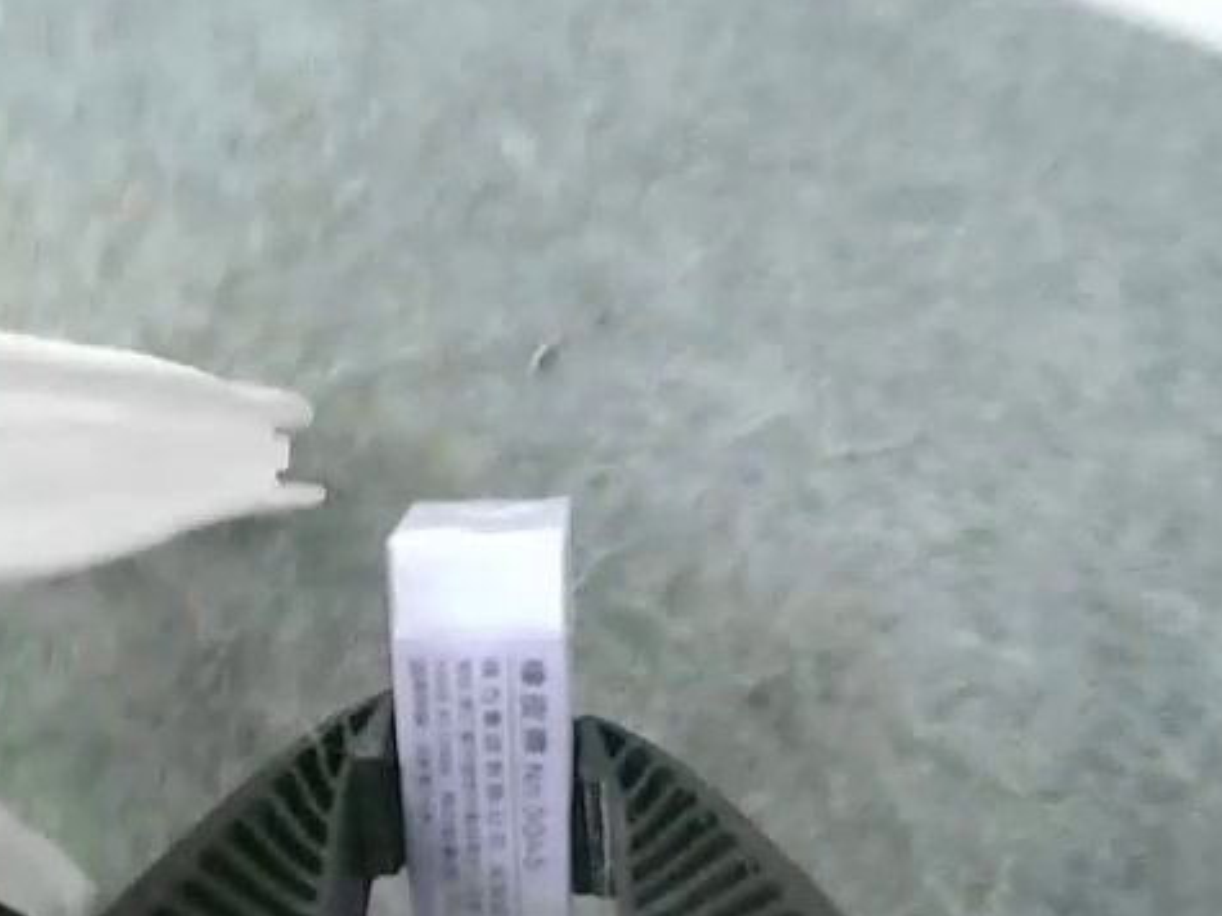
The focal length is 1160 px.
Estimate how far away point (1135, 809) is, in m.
0.23
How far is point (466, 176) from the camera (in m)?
0.31
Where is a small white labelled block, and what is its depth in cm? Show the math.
Position in the image: (479, 641)
Edges: (405, 815), (570, 811)
Apparent size = √((570 - 405)² + (815 - 811)²) = 165 px
Actual size ≈ 1.7 cm
Depth = focal length · actual size / apparent size = 1160 · 1.7 / 165 = 12.0 cm
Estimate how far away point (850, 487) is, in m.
0.26
